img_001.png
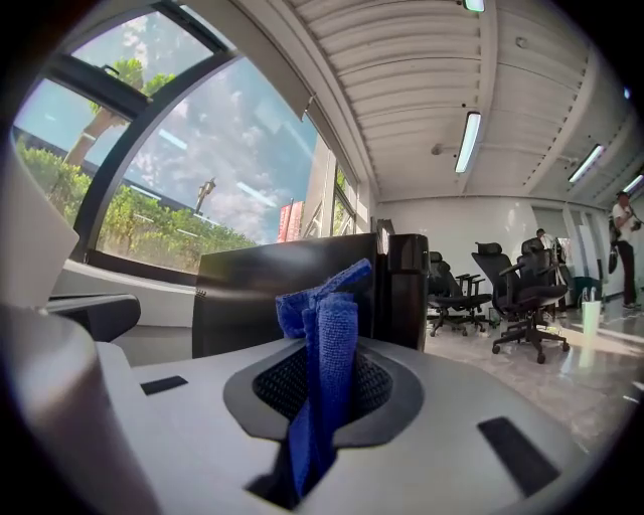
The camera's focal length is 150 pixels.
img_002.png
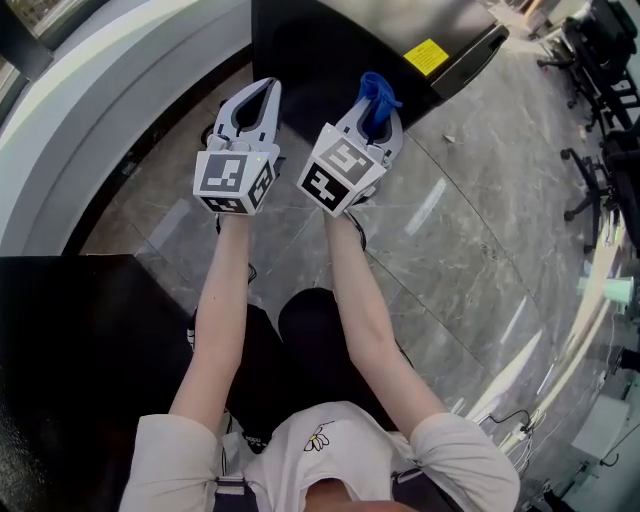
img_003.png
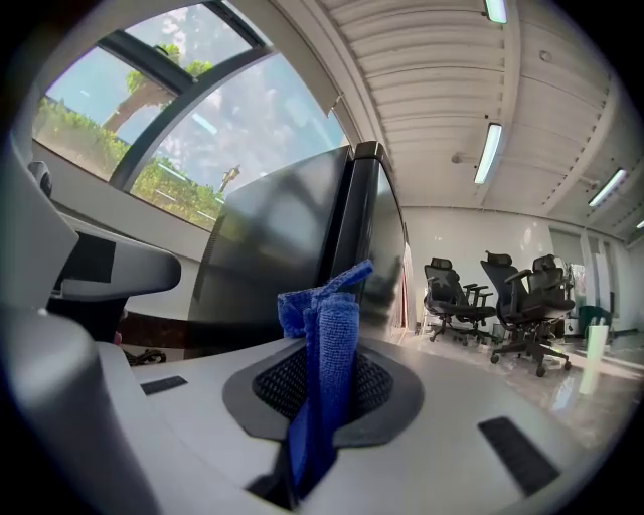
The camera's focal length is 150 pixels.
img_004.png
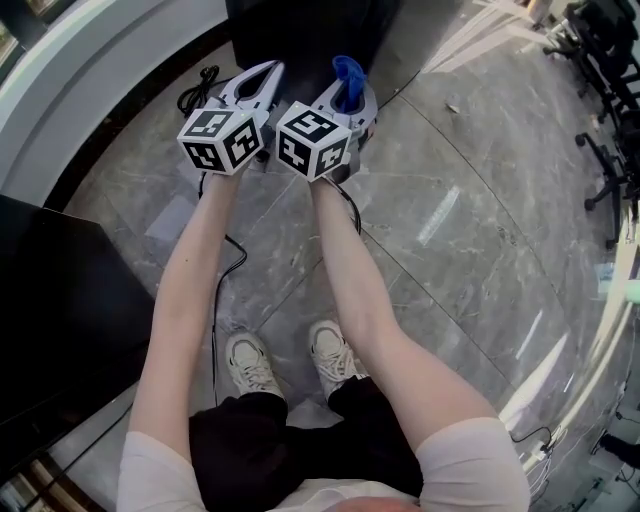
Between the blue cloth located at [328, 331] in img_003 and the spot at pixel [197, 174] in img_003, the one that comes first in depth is the blue cloth located at [328, 331] in img_003.
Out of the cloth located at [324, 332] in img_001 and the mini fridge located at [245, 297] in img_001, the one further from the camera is the mini fridge.
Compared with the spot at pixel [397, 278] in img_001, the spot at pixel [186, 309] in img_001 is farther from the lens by 211 millimeters.
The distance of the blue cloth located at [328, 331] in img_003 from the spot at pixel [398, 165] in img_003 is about 3349 millimeters.
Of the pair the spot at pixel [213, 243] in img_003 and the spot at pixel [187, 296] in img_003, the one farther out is the spot at pixel [187, 296] in img_003.
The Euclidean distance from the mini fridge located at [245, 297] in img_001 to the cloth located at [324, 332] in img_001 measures 133 millimeters.
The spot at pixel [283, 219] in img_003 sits 165 millimeters from the camera.
